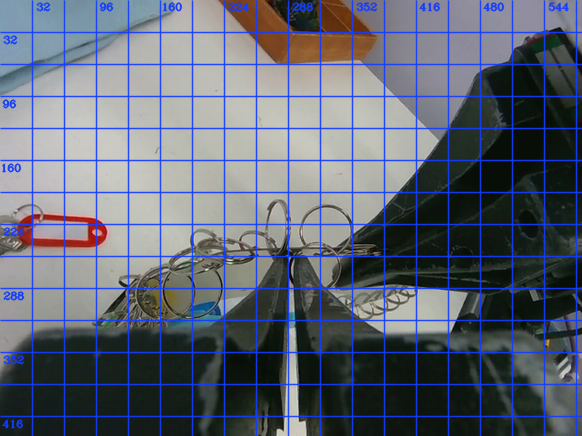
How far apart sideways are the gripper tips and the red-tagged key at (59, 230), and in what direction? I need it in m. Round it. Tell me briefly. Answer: Maybe 0.15 metres left.
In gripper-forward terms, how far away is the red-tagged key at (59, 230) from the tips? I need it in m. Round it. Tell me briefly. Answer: About 0.06 metres.
